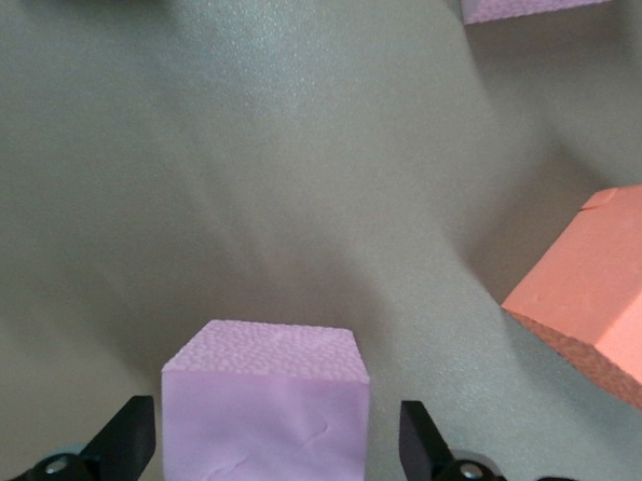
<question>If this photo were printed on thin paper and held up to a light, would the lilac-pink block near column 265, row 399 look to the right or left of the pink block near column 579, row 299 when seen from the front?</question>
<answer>left</answer>
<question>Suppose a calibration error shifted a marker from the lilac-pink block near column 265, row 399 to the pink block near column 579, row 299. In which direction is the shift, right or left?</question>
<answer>right</answer>
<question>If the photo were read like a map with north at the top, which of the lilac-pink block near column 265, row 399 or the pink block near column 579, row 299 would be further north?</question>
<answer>the pink block</answer>
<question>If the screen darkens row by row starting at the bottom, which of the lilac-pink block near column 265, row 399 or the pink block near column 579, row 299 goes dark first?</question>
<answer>the lilac-pink block</answer>
